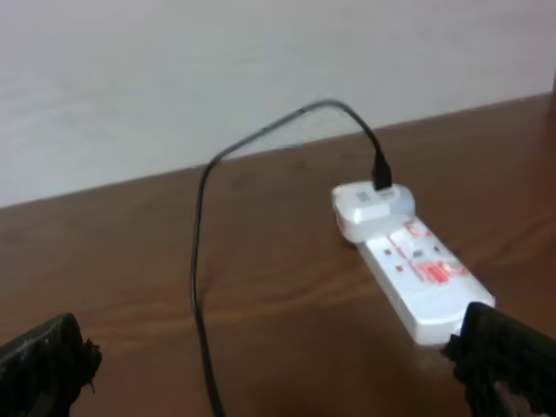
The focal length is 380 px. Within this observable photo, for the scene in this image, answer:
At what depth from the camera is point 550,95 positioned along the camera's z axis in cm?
63.0

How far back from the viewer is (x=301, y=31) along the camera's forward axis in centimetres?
53.9

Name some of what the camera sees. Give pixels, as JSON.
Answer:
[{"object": "cable", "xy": [196, 243]}]

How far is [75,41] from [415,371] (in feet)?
1.820

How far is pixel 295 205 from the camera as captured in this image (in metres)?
0.466

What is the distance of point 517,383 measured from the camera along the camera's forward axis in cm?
7.5

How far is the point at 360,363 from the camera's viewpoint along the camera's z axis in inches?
10.80

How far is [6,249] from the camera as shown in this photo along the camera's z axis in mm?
487

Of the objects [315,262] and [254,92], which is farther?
[254,92]

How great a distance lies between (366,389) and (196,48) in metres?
0.476

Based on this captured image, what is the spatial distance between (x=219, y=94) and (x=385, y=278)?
382mm

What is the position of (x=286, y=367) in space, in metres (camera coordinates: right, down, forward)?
(0.006, 0.118, 0.280)

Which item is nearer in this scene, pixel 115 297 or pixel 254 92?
pixel 115 297

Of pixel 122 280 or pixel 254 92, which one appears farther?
pixel 254 92

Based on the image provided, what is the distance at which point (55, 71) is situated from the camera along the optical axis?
1.674 feet

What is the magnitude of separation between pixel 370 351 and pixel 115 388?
0.645ft

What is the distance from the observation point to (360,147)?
1.898ft

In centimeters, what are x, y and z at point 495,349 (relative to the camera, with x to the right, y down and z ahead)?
(4.6, 3.0, 8.1)
